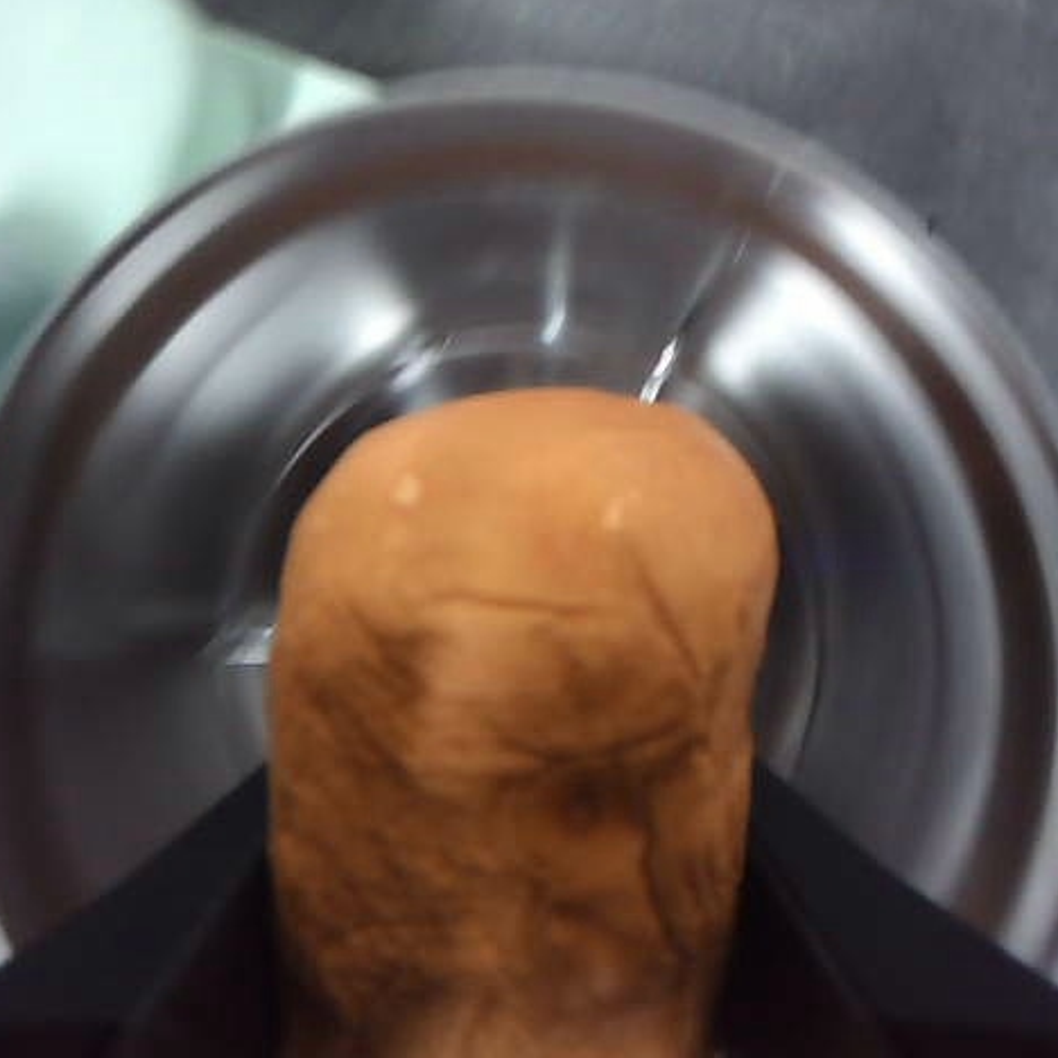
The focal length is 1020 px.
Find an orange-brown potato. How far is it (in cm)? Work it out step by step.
Location: (532, 573)
Endpoints: (272, 723), (747, 723)
Size in the image = 747 - 272 = 475 px
True size ≈ 4.3 cm
Depth = focal length · true size / size in the image = 1020 · 4.3 / 475 = 9.2 cm
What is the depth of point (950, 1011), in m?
0.068
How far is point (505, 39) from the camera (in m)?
0.272
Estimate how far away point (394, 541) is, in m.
0.093
